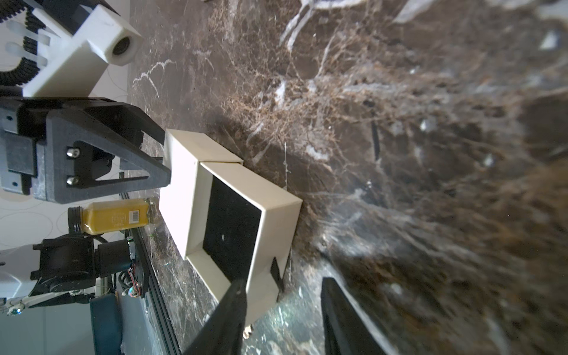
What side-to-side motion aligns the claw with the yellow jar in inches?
11.7 to the left
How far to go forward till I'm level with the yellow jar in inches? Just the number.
8.2
